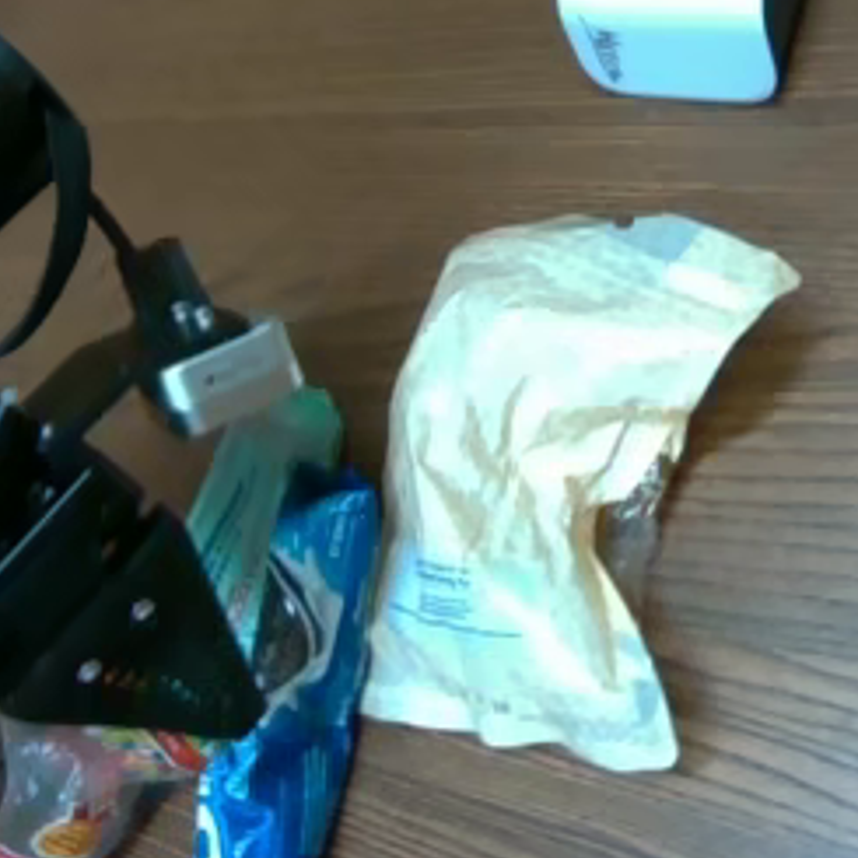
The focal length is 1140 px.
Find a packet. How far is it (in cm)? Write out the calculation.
Location: (593, 313)
Edges: (492, 743), (625, 224)
Apparent size = √((625 − 492)² + (743 − 224)²) = 536 px
True size ≈ 18.9 cm
Depth = focal length × true size ÷ apparent size = 1140 × 18.9 ÷ 536 = 40.2 cm
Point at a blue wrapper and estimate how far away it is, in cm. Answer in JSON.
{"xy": [274, 786], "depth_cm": 40.0}
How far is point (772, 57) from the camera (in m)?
0.448
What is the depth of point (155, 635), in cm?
32.4
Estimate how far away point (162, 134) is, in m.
0.632
